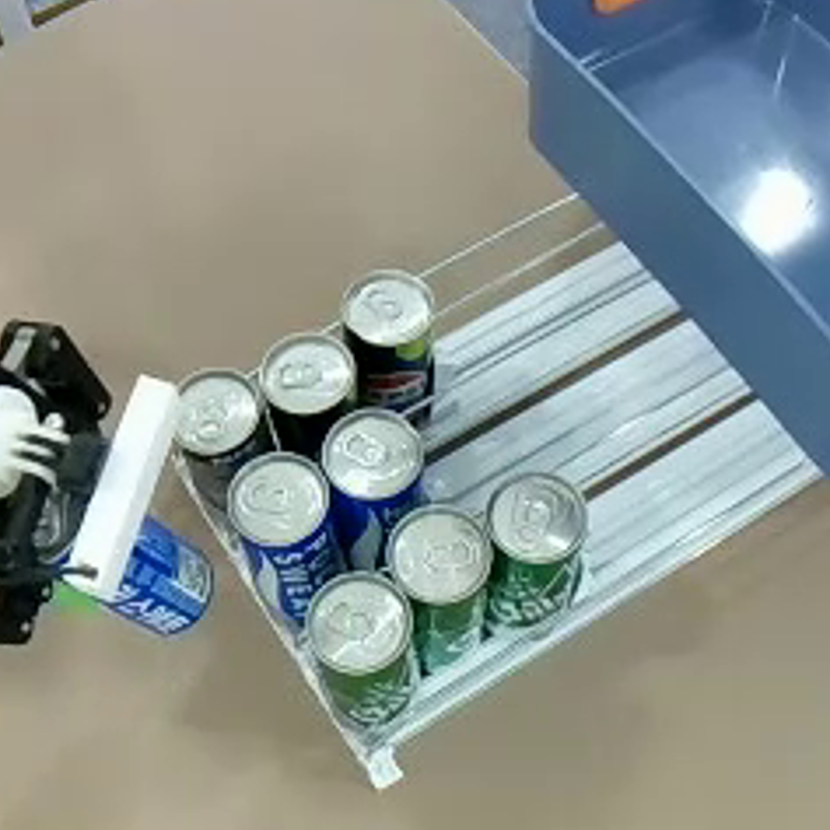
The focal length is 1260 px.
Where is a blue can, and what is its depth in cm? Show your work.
Pixel: (166, 590)
Endpoints: (144, 624), (186, 543)
Size in pixels = sqrt((186 - 144)^2 + (624 - 543)^2) = 91 px
Physical size ≈ 4.7 cm
Depth = focal length * physical size / size in pixels = 1260 * 4.7 / 91 = 65.1 cm
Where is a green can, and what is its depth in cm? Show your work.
Pixel: (358, 618)
Endpoints: (314, 655), (411, 645)
Size in pixels = sqrt((411 - 314)^2 + (655 - 645)^2) = 98 px
Physical size ≈ 4.7 cm
Depth = focal length * physical size / size in pixels = 1260 * 4.7 / 98 = 60.4 cm
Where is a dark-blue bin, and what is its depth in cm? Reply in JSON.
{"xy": [824, 159], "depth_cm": 61.0}
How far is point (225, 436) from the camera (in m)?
0.66
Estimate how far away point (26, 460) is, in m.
0.41
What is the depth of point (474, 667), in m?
0.74
